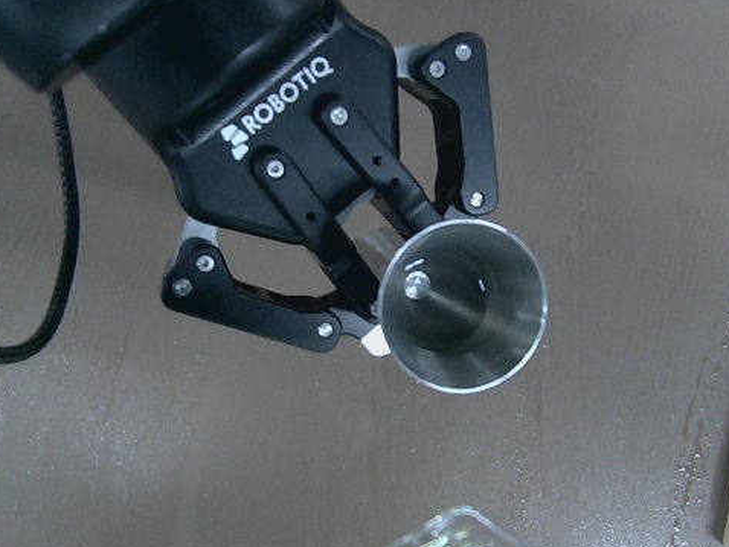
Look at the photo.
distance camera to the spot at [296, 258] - 0.427 m
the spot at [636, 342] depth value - 0.431 m
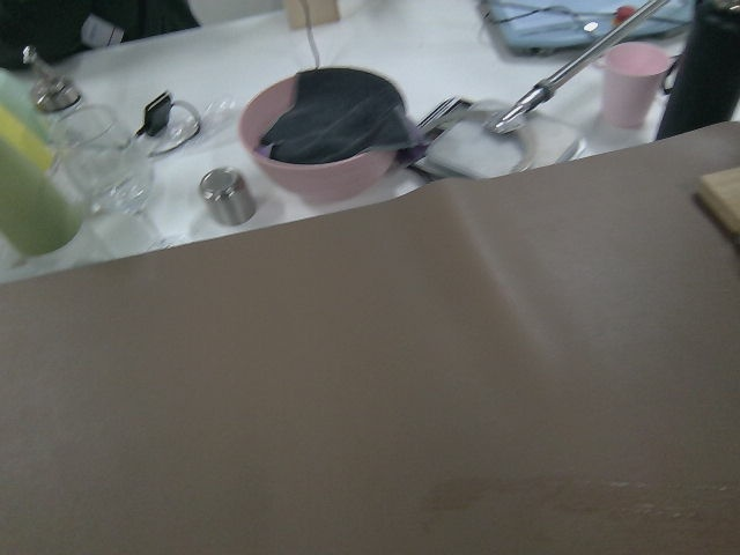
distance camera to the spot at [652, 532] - 0.328 m
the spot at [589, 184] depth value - 0.459 m
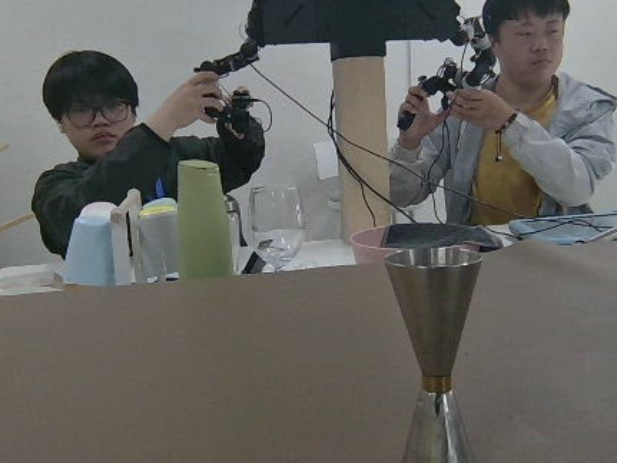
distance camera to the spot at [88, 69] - 1.479 m
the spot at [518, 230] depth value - 1.365 m
